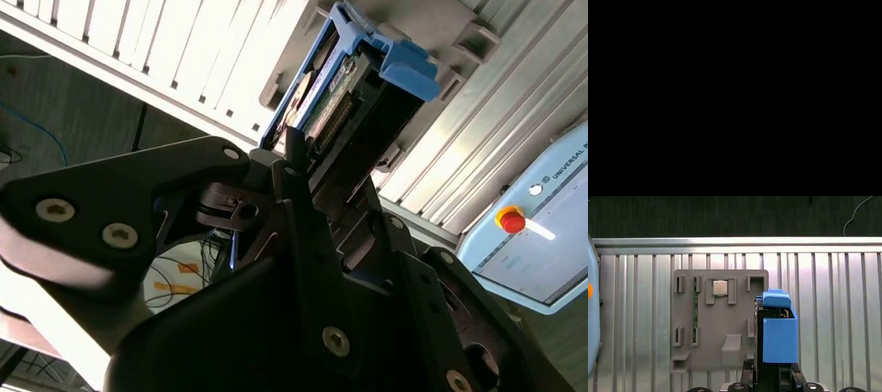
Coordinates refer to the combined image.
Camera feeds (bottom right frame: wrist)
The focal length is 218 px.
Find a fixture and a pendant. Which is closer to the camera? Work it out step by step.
Fixture: pixel (709, 329), depth ~ 46.7 cm
Pendant: pixel (589, 324), depth ~ 42.2 cm
Compare the depths: 42.2 < 46.7
Closer: pendant
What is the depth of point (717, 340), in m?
0.467
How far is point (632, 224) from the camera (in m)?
1.282
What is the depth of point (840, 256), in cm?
50.5
